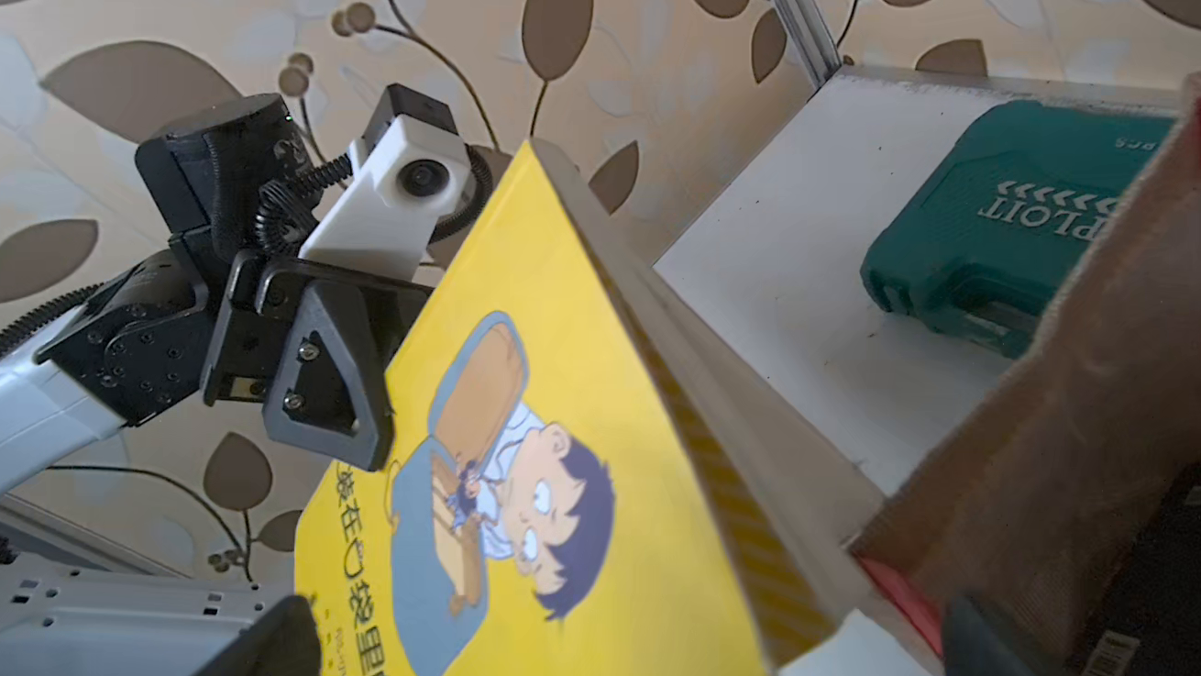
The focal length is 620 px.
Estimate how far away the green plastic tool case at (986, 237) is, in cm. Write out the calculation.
Physical size ≈ 18.6 cm
Opposite edges: (929, 326), (1072, 108)
Apparent size = √((1072 − 929)² + (326 − 108)²) = 261 px
Depth = focal length × physical size ÷ apparent size = 620 × 18.6 ÷ 261 = 44.2 cm
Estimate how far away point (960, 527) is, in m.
0.190
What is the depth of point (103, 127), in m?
0.576
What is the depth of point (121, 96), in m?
0.573
